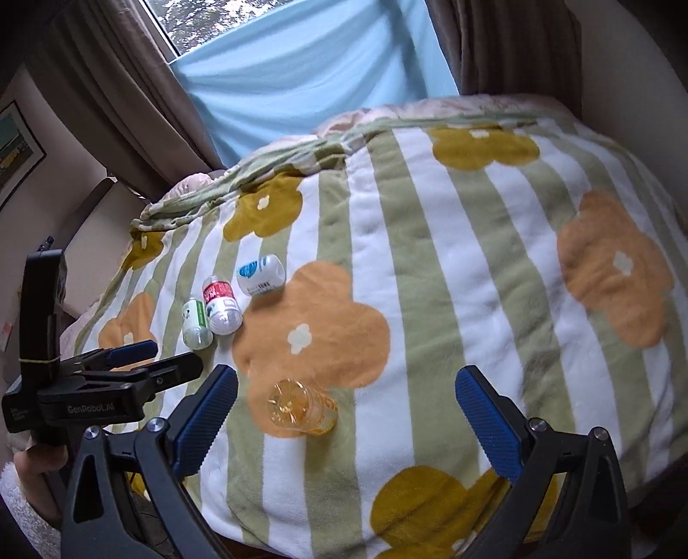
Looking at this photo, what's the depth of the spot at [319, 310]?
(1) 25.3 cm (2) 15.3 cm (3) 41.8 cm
(3)
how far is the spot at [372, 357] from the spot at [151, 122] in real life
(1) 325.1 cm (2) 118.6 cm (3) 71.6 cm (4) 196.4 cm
(2)
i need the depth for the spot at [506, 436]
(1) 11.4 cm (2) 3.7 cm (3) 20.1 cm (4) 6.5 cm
(4)
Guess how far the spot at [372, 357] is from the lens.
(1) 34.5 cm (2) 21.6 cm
(1)
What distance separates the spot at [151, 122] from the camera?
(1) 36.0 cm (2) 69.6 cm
(2)
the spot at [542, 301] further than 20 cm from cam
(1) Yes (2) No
(1)
